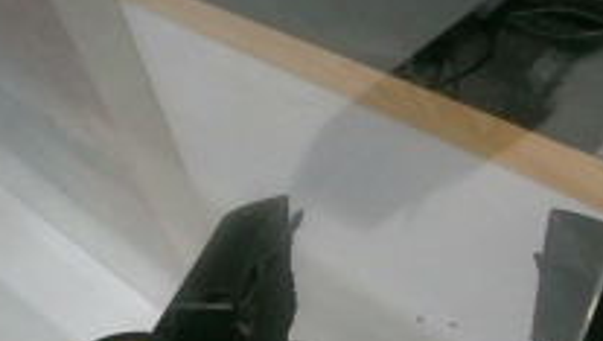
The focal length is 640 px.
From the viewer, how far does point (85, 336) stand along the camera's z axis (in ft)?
0.833

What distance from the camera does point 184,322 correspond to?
0.073 metres

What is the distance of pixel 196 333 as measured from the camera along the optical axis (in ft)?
0.238

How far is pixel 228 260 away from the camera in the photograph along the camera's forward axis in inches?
3.24

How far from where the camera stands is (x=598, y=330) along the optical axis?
0.078 metres

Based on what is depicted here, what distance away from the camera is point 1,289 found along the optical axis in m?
0.276

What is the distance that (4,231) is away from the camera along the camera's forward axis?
1.004 feet

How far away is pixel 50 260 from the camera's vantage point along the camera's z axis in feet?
0.946

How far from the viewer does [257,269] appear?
0.266 ft
